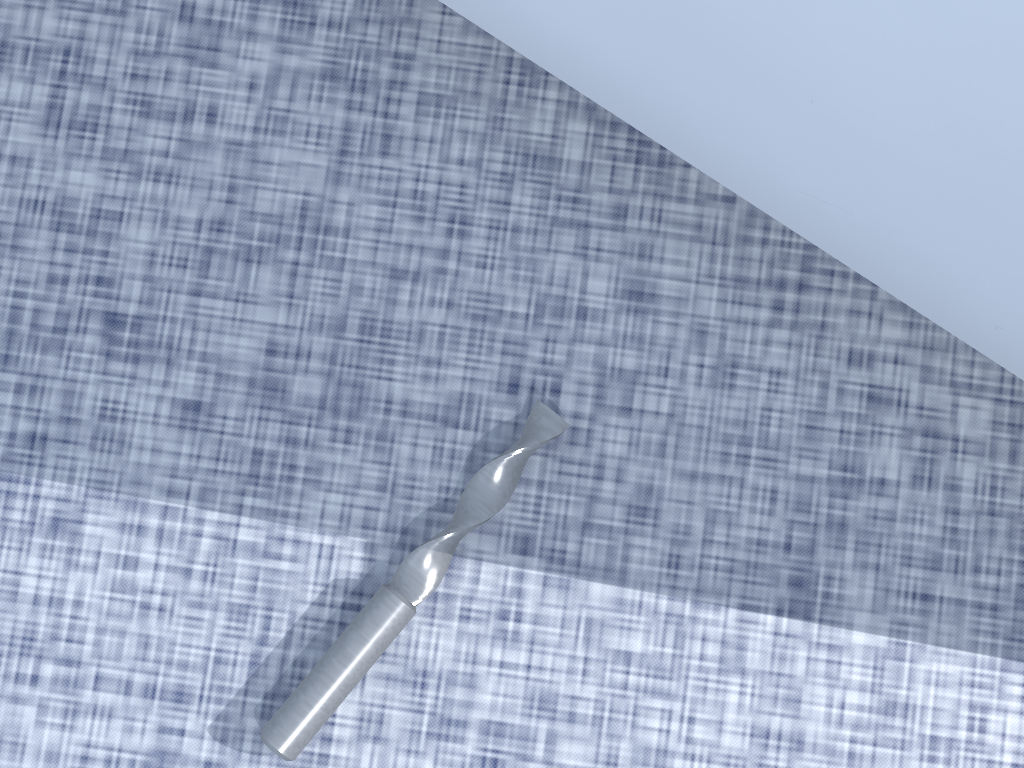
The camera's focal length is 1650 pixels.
Query: Distance of the spot at pixel 599,103 from the lens? A rough figure will do.
Result: 14 inches, roughly.
Query: I need to know if the spot at pixel 634,676 is closer than 20 inches to the camera.
Result: Yep
Query: dist the spot at pixel 618,585 to the spot at pixel 993,167? A rough figure will do.
Result: Around 5 inches.
Query: From the camera's point of view, which is nearer: the spot at pixel 993,167 or the spot at pixel 836,258?
Result: Looks like the spot at pixel 993,167.
